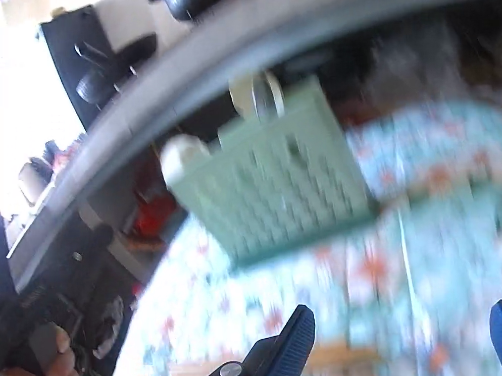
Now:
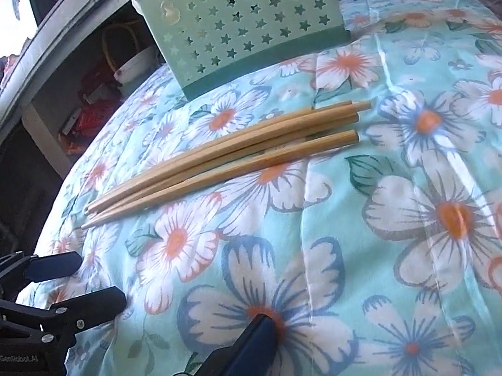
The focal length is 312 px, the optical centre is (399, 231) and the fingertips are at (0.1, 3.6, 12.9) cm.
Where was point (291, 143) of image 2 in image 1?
[332, 375]
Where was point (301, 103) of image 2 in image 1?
[338, 329]
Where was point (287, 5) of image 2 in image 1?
[308, 189]
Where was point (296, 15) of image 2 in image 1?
[319, 197]
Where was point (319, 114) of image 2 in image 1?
[351, 354]
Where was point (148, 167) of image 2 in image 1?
[217, 352]
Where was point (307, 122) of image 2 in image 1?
[343, 359]
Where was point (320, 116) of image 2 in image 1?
[352, 357]
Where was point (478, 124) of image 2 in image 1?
[482, 354]
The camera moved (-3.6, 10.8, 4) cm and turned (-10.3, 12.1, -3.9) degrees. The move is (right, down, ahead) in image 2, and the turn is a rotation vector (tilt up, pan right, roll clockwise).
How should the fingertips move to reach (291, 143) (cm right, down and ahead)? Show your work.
In image 1: (332, 375)
Lens distortion: too large to triangulate
Depth ≈ 16.3 cm
Right of the camera ≈ -6.1 cm
Down from the camera ≈ -5.0 cm
From the fingertips = (right, down, depth) - fingertips = (-6.1, -5.0, 16.3) - (0.1, 3.6, 12.9) = (-6.2, -8.6, 3.4) cm
Between the fingers? no
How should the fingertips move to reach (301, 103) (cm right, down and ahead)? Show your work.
In image 1: (338, 329)
Lens distortion: too large to triangulate
Depth ≈ 18.9 cm
Right of the camera ≈ -6.6 cm
Down from the camera ≈ -8.5 cm
From the fingertips = (right, down, depth) - fingertips = (-6.6, -8.5, 18.9) - (0.1, 3.6, 12.9) = (-6.7, -12.1, 6.0) cm
Between the fingers? no
